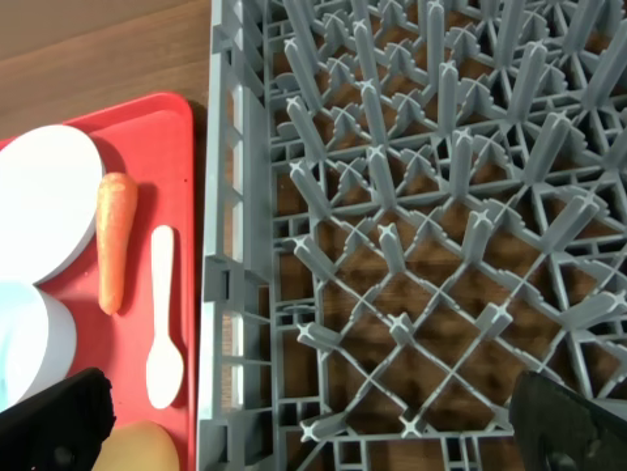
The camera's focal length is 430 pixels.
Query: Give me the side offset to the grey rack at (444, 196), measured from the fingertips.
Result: Estimate: 10.3cm right.
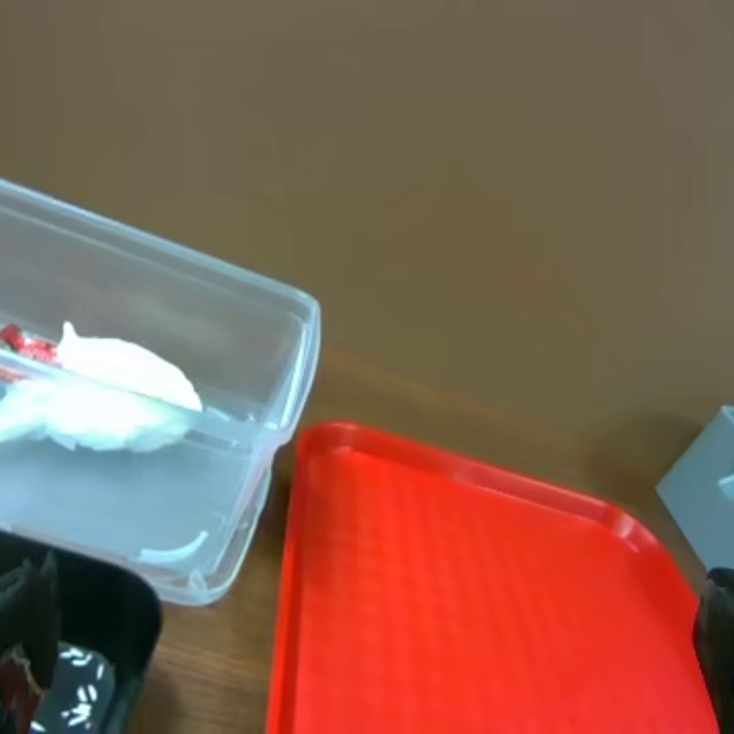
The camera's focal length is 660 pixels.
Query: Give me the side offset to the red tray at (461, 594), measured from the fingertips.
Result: Estimate: 4.9cm right.
